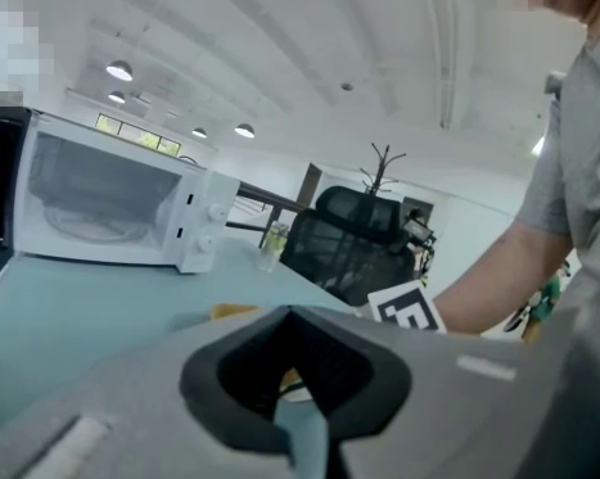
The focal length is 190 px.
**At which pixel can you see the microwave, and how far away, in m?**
(x=99, y=208), 0.35 metres

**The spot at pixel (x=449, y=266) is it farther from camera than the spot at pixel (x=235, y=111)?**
no

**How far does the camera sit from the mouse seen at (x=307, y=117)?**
no mouse visible

